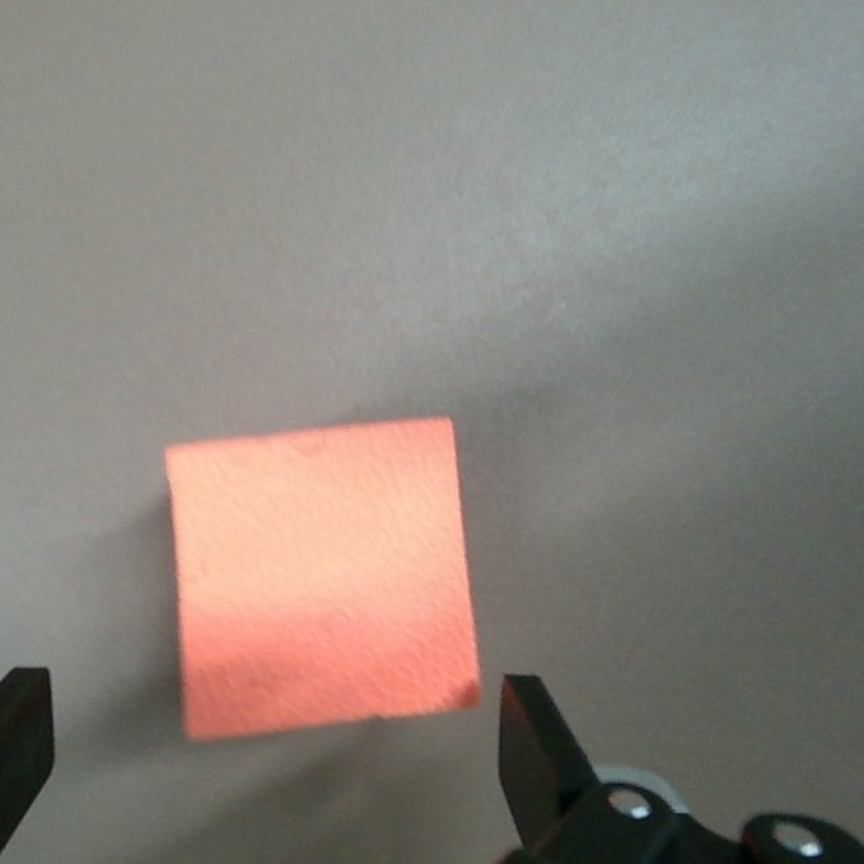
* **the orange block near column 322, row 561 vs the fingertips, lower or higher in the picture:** higher
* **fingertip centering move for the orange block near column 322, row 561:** 1.0 cm to the right and 3.7 cm up
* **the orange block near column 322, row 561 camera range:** 15.2 cm
